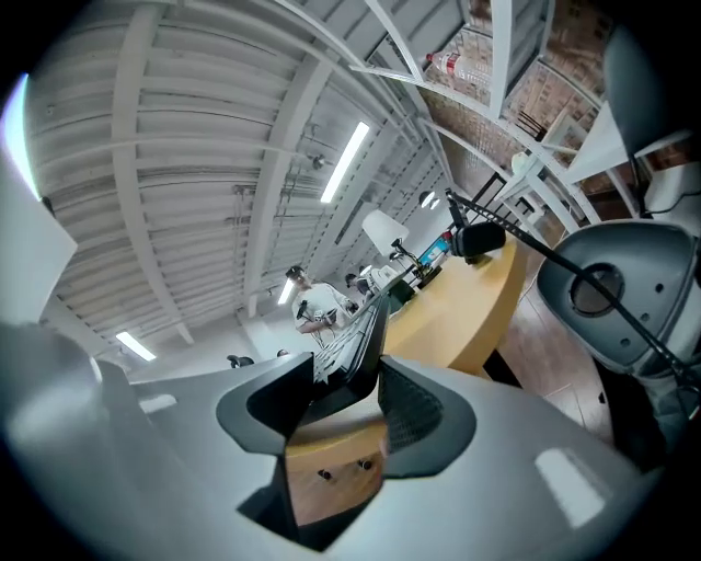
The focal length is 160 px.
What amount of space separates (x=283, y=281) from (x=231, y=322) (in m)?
1.733

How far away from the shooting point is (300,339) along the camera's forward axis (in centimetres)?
442.0

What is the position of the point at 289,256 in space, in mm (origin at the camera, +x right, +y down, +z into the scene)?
(-1401, -467, 3729)

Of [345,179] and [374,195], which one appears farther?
[374,195]

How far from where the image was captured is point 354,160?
8.765 ft

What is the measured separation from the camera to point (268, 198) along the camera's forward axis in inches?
75.11

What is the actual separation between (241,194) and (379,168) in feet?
9.122

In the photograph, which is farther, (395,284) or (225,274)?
(225,274)

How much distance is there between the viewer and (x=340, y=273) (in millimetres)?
5534

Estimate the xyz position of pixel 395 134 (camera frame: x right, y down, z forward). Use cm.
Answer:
(87.6, -269.7, 249.2)

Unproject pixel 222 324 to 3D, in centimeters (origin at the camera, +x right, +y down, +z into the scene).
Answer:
(-315.6, 119.8, 345.0)

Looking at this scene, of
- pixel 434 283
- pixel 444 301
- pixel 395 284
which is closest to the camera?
pixel 444 301

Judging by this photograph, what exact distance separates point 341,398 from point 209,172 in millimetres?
2370

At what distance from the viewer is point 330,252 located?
4.617 meters

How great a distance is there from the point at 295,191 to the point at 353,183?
1241 millimetres

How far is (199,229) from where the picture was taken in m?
1.737

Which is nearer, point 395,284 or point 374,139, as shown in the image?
point 395,284

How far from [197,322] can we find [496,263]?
183.70 inches

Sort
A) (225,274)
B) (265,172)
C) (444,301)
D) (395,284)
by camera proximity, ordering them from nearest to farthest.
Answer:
(444,301) < (395,284) < (265,172) < (225,274)

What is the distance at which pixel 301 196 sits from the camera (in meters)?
2.624

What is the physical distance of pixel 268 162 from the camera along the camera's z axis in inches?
64.41

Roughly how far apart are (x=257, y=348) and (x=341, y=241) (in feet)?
11.527

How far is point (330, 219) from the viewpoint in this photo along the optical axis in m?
3.665
